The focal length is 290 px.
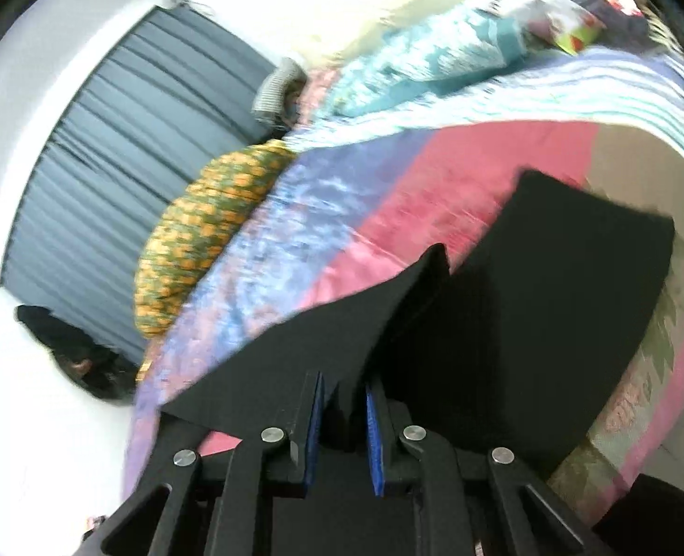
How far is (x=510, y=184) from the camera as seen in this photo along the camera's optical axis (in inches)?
7.53

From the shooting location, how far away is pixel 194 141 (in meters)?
1.88

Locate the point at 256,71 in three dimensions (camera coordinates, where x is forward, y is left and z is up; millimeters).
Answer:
(1910, 715, 1766)

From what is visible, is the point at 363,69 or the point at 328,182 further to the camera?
the point at 363,69

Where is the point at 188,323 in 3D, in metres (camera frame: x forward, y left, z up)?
(0.773, 0.462, -0.128)

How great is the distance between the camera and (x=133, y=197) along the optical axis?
1843 mm

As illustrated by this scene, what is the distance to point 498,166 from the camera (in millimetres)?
214

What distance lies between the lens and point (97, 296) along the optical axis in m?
1.92

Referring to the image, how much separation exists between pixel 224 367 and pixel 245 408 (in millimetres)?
54

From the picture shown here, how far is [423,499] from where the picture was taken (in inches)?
1.90

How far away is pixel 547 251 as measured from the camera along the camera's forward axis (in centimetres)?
13.0

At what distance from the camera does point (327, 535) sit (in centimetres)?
11.1

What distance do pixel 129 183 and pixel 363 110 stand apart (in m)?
2.14

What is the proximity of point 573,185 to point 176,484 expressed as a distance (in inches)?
9.64

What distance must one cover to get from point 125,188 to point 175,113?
719 mm

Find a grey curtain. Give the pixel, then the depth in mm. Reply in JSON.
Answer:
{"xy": [116, 169], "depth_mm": 1697}

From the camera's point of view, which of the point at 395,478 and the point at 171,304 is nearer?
the point at 395,478

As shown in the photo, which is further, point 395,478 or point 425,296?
point 425,296
